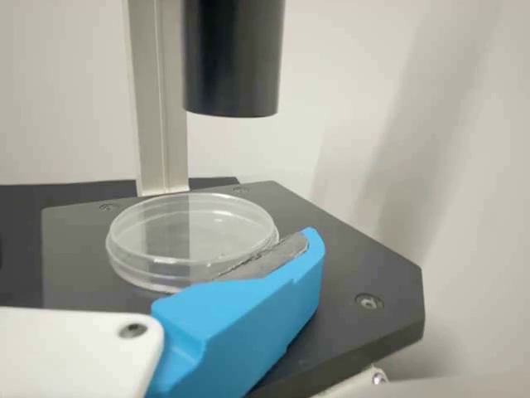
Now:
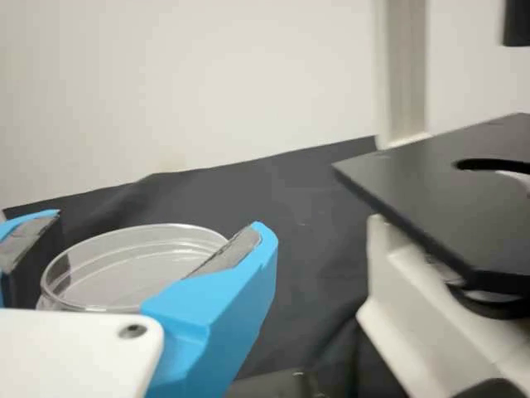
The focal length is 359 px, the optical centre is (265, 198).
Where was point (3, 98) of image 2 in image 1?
out of view
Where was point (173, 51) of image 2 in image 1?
out of view
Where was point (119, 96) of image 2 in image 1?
out of view
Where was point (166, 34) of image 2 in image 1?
out of view
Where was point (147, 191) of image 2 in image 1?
out of view
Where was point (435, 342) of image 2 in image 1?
out of view
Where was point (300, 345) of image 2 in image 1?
out of view
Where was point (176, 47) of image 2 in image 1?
out of view
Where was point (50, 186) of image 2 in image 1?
out of view
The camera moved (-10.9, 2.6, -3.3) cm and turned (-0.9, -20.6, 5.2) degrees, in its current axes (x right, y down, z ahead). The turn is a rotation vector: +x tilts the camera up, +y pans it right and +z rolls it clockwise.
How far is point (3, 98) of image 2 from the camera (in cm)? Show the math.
Same point in image 1: out of view, so can't triangulate
Estimated depth ≈ 85.7 cm
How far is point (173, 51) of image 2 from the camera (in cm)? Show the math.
Same point in image 1: out of view, so can't triangulate
Estimated depth ≈ 81.7 cm
